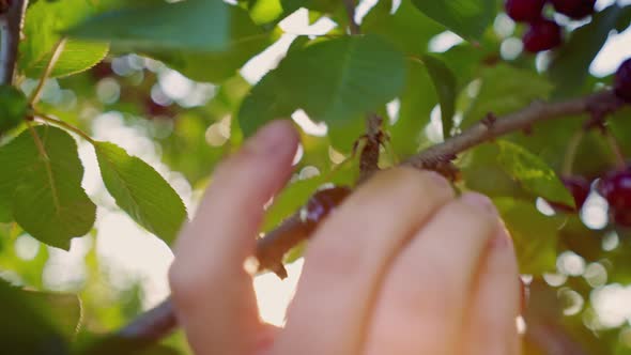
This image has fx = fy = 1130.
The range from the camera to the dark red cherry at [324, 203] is 43 cm.
